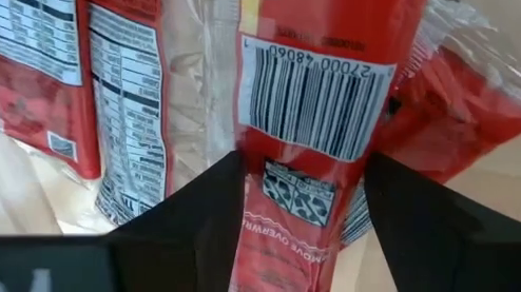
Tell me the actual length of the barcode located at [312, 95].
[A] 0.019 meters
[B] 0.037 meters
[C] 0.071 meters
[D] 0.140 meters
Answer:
B
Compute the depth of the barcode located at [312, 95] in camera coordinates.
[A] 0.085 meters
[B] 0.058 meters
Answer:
A
